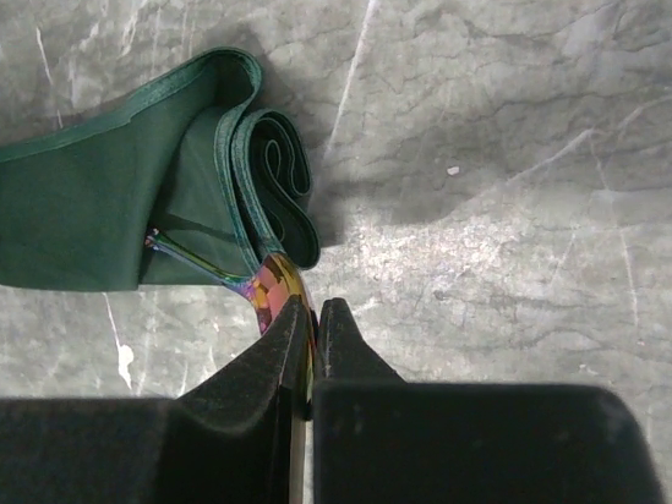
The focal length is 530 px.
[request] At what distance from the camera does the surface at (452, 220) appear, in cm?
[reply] 19.7 cm
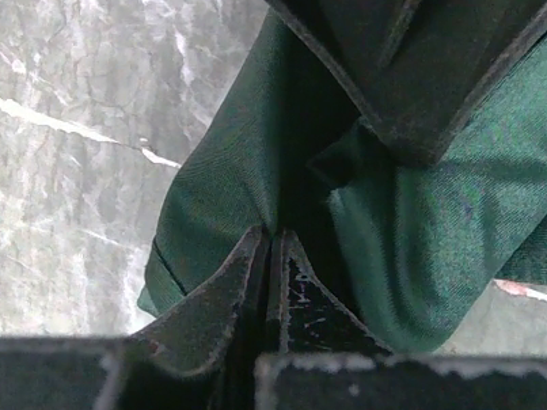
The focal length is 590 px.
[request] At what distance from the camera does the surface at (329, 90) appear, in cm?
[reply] 15.8 cm
